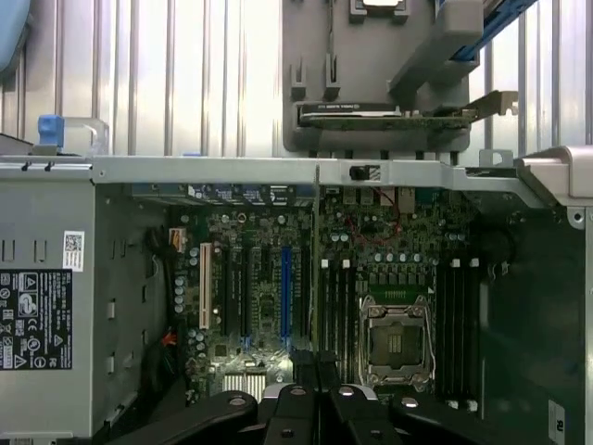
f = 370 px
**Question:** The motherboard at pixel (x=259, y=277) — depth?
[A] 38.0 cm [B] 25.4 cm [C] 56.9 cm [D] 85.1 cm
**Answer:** A

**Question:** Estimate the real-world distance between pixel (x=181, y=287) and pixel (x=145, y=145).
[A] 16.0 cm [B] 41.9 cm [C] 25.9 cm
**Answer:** A

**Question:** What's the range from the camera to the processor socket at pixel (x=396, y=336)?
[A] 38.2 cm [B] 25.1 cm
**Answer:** A

